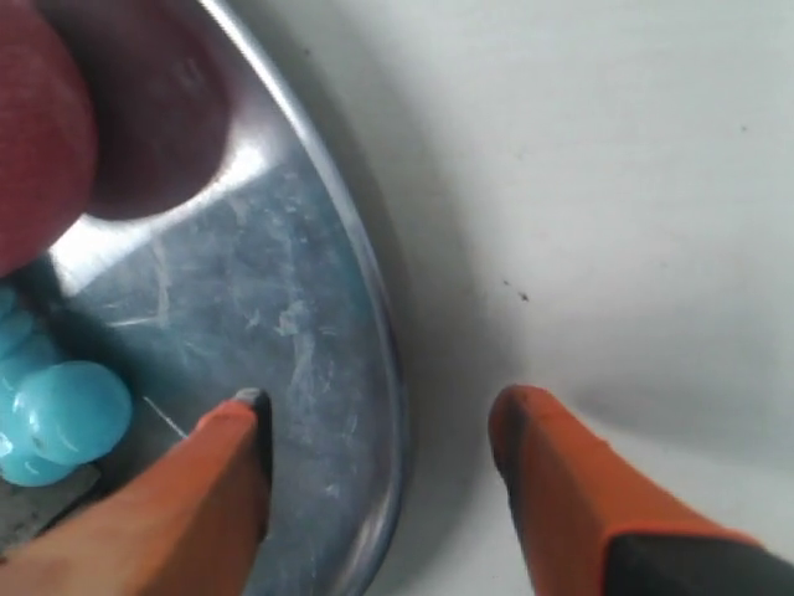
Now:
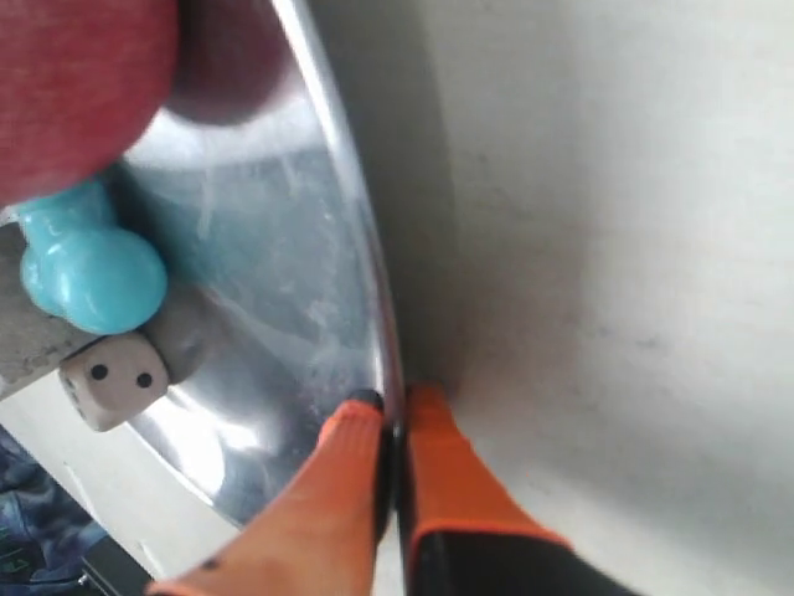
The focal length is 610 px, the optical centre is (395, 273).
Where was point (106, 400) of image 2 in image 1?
out of view
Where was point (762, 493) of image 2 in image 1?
out of view
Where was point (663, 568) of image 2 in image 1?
out of view
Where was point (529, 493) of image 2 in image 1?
out of view
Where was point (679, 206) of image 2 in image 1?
out of view
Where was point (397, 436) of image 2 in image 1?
on the gripper
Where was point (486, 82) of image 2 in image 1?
out of view
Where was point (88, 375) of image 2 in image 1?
out of view
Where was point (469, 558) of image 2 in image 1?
on the gripper
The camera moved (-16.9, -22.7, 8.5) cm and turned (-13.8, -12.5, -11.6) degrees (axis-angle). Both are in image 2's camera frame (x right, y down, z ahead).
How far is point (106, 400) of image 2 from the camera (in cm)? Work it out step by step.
In image 1: out of view, so can't triangulate
Estimated depth ≈ 17.3 cm
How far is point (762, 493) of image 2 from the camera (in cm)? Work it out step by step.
In image 1: out of view, so can't triangulate
Estimated depth ≈ 9.6 cm
